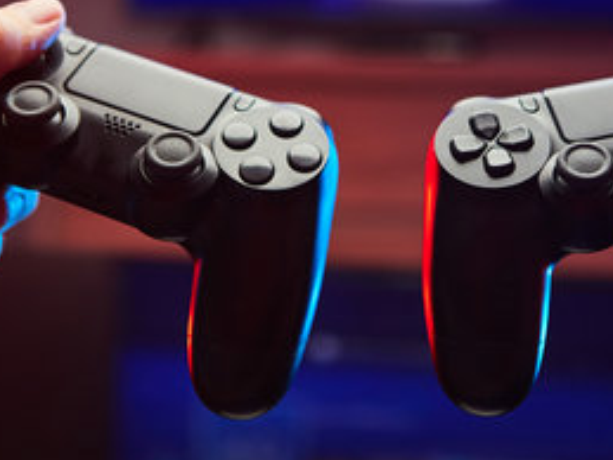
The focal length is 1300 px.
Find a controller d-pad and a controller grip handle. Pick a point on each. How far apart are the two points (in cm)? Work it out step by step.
Controller d-pad: at (491, 143), depth ~ 43.9 cm
Controller grip handle: at (484, 292), depth ~ 43.1 cm
Difference across the image ~ 4.9 cm
Depth difference = 43.9 - 43.1 = 0.8 cm
Distance = sqrt(difference across the image**2 + depth difference**2) = sqrt(4.9**2 + 0.8**2) = 5.0 cm
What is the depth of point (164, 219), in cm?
44.3
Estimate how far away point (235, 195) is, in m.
0.432
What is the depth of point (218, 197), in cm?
43.6
